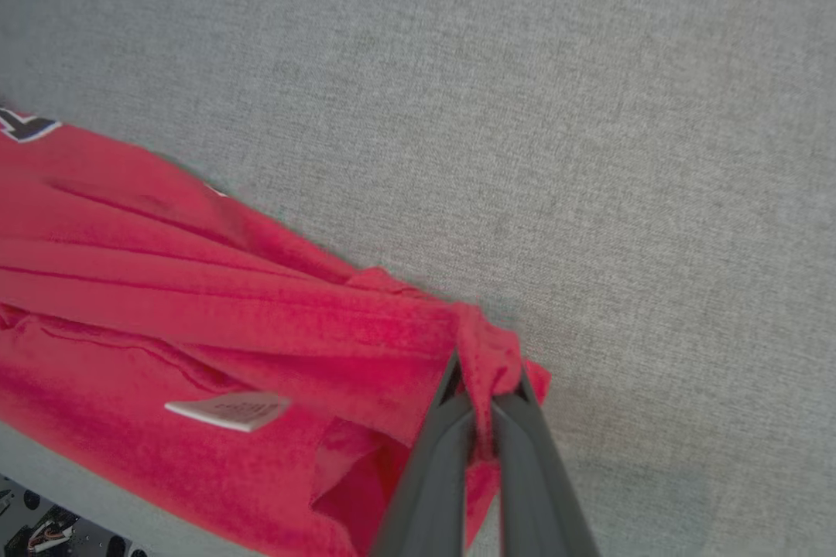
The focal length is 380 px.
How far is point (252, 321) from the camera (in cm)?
12.7
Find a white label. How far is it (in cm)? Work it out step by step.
Pixel: (232, 408)
Edges: (172, 412), (285, 412)
Size in the image = 285 - 172 = 113 px
Real size ~ 4.3 cm
Distance from the camera = focal length * real size / size in the image = 380 * 4.3 / 113 = 14.5 cm
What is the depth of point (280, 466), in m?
0.143
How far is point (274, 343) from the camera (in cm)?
12.7
